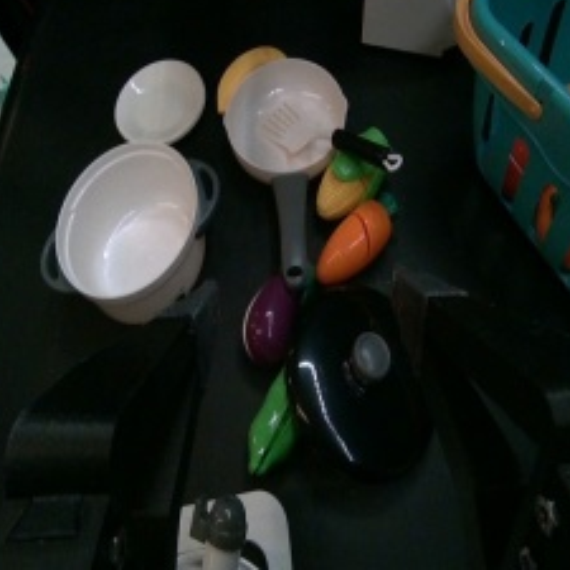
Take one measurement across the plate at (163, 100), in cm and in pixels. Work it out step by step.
Real size ≈ 9.4 cm
Opposite edges: (117, 102), (203, 102)
Apparent size = 203 - 117 = 86 px
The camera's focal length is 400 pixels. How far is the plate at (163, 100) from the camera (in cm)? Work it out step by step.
Distance = focal length * real size / apparent size = 400 * 9.4 / 86 = 43.7 cm
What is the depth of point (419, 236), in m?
0.346
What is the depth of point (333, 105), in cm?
39.7
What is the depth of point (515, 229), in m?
0.343
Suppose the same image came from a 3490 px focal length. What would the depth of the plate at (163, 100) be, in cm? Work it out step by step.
Distance = focal length * real size / apparent size = 3490 * 9.4 / 86 = 381.5 cm
